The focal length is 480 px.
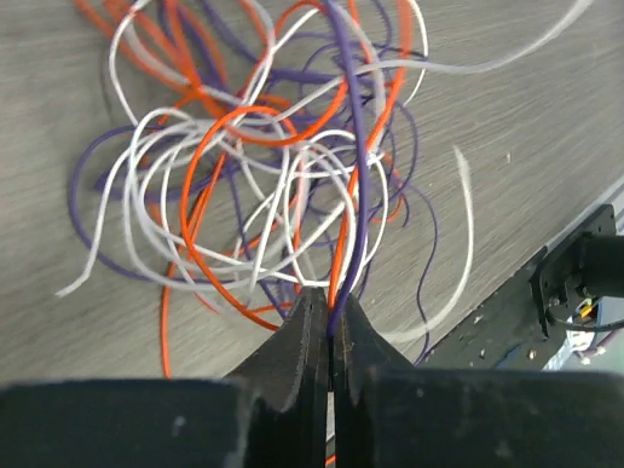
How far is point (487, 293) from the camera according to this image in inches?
14.61

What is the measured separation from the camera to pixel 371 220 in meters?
0.28

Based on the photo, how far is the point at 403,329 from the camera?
306 millimetres

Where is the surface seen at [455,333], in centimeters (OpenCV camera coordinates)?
(10.6, 7.3, 34.2)

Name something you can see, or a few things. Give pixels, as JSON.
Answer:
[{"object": "purple cable", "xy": [362, 169]}]

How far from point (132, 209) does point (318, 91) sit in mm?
104

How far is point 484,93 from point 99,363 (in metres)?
0.32

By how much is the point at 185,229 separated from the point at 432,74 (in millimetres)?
210

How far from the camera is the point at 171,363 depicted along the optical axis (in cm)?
20.7

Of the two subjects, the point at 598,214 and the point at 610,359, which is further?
the point at 610,359

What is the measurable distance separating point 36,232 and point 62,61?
0.06 meters

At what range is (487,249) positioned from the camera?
0.37 m

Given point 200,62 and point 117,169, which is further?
point 200,62

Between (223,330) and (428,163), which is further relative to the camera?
(428,163)

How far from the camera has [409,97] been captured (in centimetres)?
30.6

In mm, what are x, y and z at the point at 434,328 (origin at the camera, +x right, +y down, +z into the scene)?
(86, 66, 327)

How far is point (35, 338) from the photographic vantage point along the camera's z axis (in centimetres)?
17.5

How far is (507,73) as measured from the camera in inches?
15.22
